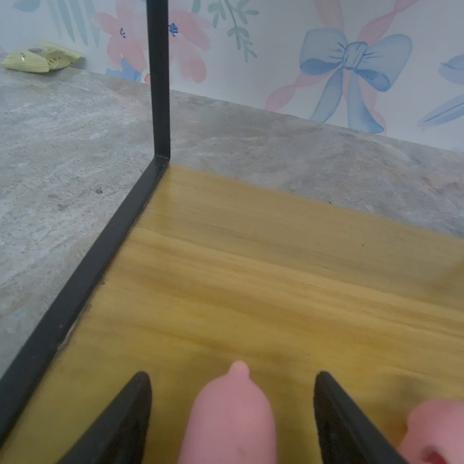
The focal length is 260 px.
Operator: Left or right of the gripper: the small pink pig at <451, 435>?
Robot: My answer: right.
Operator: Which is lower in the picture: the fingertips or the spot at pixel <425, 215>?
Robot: In the picture, the fingertips appear lower than the spot at pixel <425, 215>.
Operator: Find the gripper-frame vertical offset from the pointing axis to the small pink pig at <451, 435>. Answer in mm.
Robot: 5 mm down relative to the gripper axis.
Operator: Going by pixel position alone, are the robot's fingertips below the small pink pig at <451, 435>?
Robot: No.
